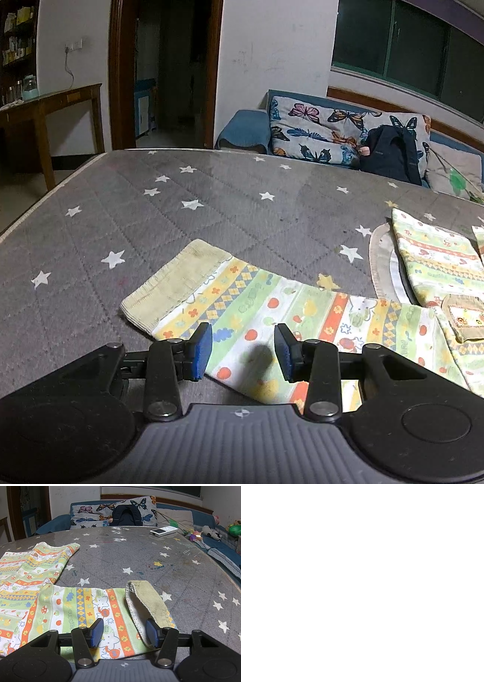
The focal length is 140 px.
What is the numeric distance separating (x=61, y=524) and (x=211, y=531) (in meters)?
2.041

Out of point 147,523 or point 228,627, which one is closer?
point 228,627

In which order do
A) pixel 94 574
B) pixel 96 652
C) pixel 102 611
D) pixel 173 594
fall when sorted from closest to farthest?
1. pixel 96 652
2. pixel 102 611
3. pixel 173 594
4. pixel 94 574

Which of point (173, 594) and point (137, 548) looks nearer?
point (173, 594)

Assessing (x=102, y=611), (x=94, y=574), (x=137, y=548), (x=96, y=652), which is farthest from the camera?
(x=137, y=548)

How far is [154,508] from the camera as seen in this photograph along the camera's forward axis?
5.182 ft

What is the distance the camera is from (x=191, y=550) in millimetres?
369

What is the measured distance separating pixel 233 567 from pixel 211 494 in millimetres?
1879

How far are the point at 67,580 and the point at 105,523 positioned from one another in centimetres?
144.5

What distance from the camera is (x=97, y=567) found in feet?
0.917

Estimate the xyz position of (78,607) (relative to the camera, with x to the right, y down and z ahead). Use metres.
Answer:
(-0.059, 0.032, 0.184)

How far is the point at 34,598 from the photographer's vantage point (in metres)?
0.189

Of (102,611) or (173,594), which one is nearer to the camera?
(102,611)

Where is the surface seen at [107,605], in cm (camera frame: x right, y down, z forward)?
(-1.8, 3.0, 19.0)

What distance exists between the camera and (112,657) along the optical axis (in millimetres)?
131

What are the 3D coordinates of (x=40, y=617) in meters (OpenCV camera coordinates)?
(-0.115, 0.046, 0.167)

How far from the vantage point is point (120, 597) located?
19.9cm

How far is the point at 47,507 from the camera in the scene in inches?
64.61

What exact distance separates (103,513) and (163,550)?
58.50 inches

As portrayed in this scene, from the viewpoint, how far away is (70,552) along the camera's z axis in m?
0.313

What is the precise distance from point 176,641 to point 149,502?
6.172 ft

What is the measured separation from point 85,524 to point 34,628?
1.599 metres

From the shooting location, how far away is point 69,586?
230 millimetres
